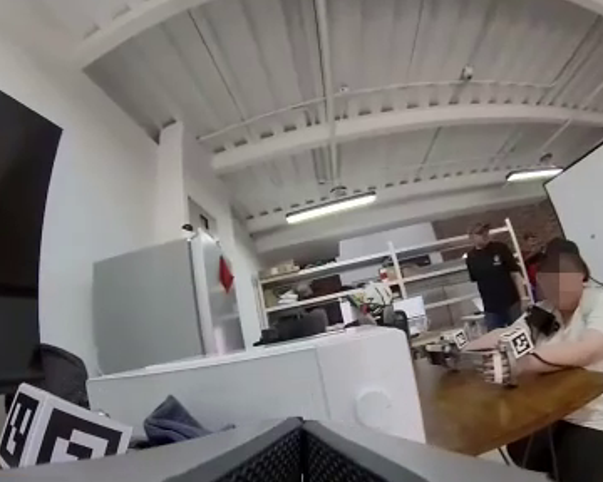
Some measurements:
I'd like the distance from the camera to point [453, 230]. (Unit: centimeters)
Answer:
Around 406.8 cm.
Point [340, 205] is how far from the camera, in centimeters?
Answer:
Around 313.9 cm.
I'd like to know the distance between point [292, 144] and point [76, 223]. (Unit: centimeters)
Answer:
Around 193.6 cm.
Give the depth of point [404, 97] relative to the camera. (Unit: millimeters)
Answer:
Around 2279 mm.
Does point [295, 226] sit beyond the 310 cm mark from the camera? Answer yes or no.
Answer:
Yes.
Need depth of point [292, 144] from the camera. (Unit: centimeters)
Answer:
Around 245.2 cm.
